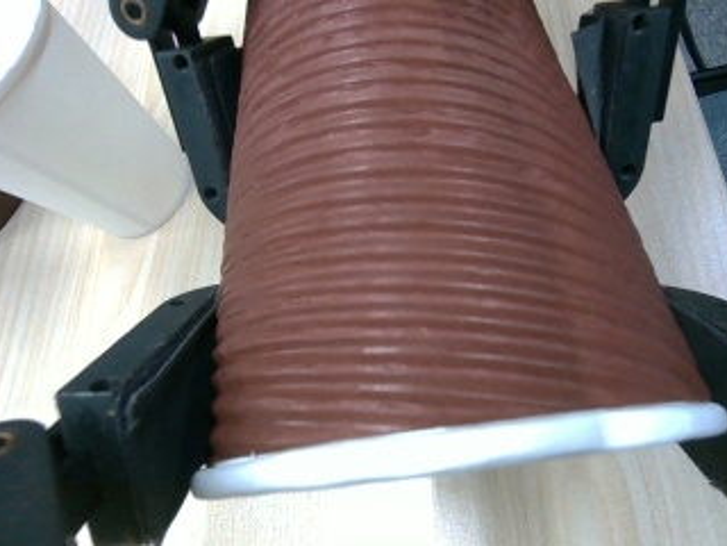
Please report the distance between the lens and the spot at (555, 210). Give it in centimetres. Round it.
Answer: approximately 7 centimetres
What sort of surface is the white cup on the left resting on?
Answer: A light wood-grain tabletop
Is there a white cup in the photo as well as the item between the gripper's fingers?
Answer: Yes, at the left
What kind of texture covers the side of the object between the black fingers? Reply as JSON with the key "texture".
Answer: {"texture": "ridged"}
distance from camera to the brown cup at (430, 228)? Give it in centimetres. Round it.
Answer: approximately 6 centimetres
